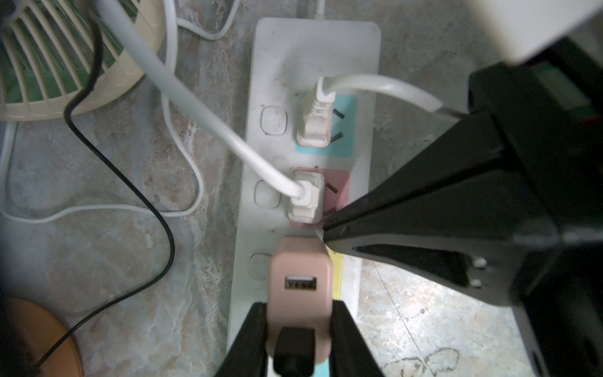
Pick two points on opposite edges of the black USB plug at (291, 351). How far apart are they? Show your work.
True size ≈ 1.3 cm
Endpoints: (274, 351), (314, 352)
Apparent size = √((314 − 274)² + (352 − 351)²) = 40 px
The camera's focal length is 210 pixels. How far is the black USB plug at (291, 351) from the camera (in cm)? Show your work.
Depth = focal length × true size ÷ apparent size = 210 × 1.3 ÷ 40 = 6.8 cm
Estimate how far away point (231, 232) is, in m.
0.158
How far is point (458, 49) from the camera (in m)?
0.146
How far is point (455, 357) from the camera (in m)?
0.148
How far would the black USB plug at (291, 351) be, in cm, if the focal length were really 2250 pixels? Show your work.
Depth = focal length × true size ÷ apparent size = 2250 × 1.3 ÷ 40 = 73.1 cm
